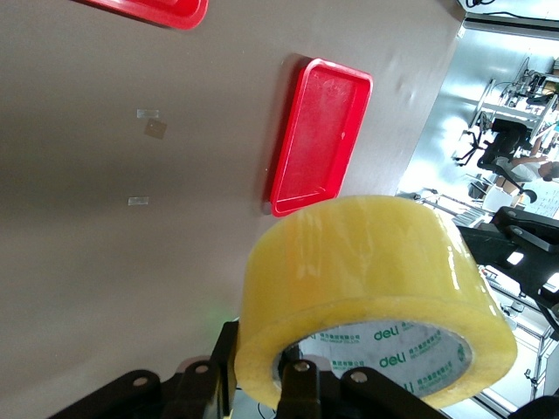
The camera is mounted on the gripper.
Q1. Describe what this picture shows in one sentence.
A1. A black gripper is at a large roll of yellowish clear tape above a grey surface with red trays, with a workspace in the background.

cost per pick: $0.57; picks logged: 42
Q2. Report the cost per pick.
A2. The cost per pick is $0.57.

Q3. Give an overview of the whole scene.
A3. A robot or hand-held gripper with black fingers is at a big roll of yellowish tape whose inner core has green printing on it. Behind it is a grey surface with two red trays, one cut off by the edge of the photo, and a few small pieces of tape. On the right, a bright room with a seated person, a chair and metal frames appears turned sideways.

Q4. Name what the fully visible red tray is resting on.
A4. a smooth grey surface

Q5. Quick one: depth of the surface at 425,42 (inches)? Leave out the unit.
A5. 38.6

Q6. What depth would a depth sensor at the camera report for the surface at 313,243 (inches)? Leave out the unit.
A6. 4.6

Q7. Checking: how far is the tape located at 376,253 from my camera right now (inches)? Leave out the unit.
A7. 4.3

